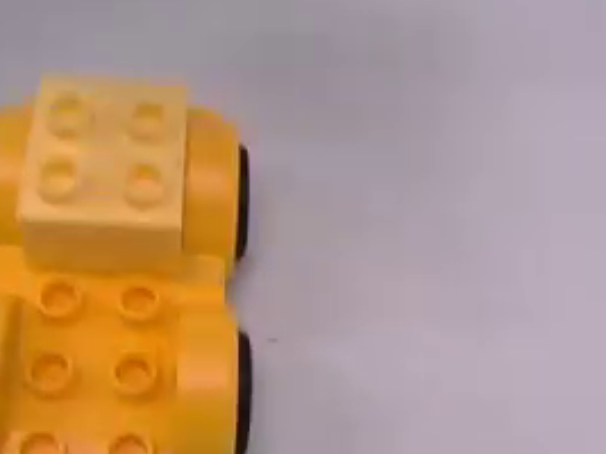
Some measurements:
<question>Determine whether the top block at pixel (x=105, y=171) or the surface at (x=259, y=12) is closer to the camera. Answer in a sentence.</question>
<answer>Depth-wise, of the top block at pixel (x=105, y=171) and the surface at (x=259, y=12), the nearer is the top block at pixel (x=105, y=171).</answer>
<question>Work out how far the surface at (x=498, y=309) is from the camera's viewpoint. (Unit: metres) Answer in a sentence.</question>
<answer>The surface at (x=498, y=309) has a depth from the camera of 0.216 metres.</answer>
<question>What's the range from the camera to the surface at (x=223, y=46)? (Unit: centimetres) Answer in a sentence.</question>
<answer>Looking through the camera, the surface at (x=223, y=46) is about 25.2 centimetres away.</answer>
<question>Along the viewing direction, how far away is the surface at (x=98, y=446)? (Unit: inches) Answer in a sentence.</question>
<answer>The range from the camera to the surface at (x=98, y=446) is 6.4 inches.</answer>
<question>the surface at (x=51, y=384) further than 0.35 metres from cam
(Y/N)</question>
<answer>N.</answer>
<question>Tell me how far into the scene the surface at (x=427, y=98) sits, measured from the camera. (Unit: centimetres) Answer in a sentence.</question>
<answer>From the viewpoint of this photo, the surface at (x=427, y=98) is 25.2 centimetres away.</answer>
